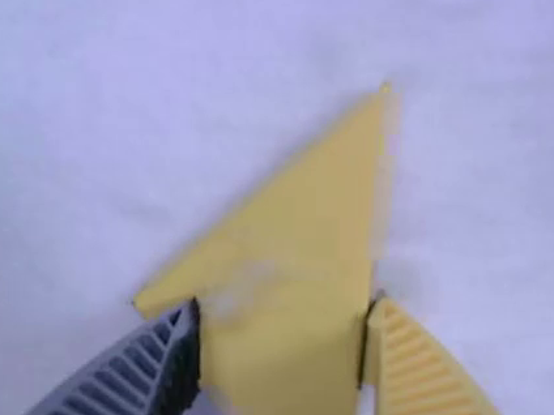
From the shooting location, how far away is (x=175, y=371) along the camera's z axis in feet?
0.346

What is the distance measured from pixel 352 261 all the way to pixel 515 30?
0.052 meters

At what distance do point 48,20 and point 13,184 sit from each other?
3.7 centimetres

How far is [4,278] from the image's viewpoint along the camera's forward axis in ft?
0.448

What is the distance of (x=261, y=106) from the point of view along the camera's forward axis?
11.9cm

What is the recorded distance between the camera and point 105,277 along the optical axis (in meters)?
0.134

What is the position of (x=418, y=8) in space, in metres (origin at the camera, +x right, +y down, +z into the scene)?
(0.026, -0.036, 0.111)

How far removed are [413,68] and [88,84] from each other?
6.6cm

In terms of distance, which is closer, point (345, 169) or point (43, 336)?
point (345, 169)

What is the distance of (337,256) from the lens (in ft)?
0.396

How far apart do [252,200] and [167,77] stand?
0.100 ft

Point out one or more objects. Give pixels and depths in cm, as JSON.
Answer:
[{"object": "yellow triangle", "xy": [298, 219], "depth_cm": 12.1}]

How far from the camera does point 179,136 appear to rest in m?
0.123

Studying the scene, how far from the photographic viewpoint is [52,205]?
0.428 ft

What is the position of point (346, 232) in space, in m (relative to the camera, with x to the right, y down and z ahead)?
(0.014, 0.005, 0.120)

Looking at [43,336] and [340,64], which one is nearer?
[340,64]

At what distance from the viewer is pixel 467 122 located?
0.378 ft
